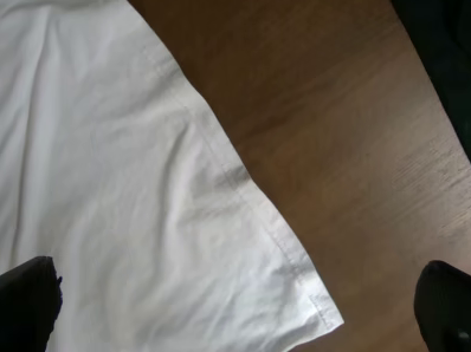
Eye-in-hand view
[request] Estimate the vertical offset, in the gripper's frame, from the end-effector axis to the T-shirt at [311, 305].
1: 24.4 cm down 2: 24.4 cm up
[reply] 1
